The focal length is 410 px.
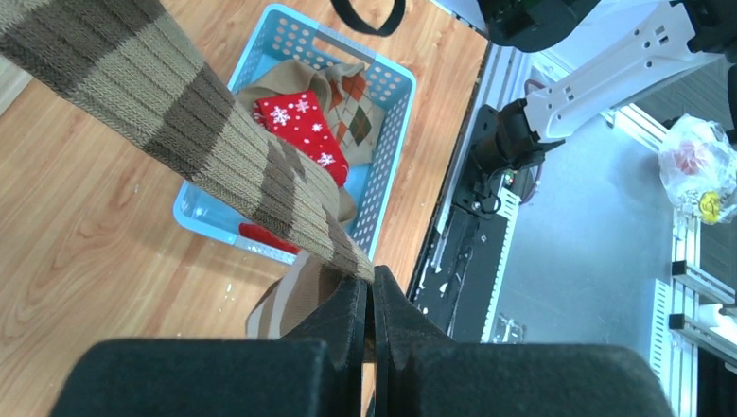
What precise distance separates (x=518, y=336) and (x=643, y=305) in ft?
0.991

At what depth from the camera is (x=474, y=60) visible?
0.715 meters

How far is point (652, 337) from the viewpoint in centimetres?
71.1

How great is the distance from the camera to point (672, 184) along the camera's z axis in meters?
0.813

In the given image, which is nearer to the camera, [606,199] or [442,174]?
[442,174]

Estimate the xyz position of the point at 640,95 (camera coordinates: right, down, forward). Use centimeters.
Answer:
(29.1, -12.1, 43.1)

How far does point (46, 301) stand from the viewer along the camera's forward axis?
15.80 inches

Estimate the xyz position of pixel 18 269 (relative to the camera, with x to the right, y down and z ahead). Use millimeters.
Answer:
(-344, 60, 400)

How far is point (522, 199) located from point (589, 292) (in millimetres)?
197

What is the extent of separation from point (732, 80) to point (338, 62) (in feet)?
6.751

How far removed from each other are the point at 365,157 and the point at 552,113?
0.245 m

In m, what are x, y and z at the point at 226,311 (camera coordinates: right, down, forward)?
(-0.161, 0.117, 0.462)

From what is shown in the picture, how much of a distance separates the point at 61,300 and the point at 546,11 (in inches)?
19.02

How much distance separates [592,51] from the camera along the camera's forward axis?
77.5 centimetres

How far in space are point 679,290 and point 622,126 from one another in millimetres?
347

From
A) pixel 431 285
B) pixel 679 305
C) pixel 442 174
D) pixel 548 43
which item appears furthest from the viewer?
pixel 679 305

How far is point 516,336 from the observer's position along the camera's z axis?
0.599 metres

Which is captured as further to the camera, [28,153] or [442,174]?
[442,174]

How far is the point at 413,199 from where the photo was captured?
23.54 inches

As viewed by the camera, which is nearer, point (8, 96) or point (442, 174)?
point (8, 96)

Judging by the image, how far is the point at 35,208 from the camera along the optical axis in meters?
0.419

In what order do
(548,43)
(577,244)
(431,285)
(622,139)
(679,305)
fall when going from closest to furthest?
(548,43) < (431,285) < (577,244) < (679,305) < (622,139)

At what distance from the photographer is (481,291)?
59.5 cm
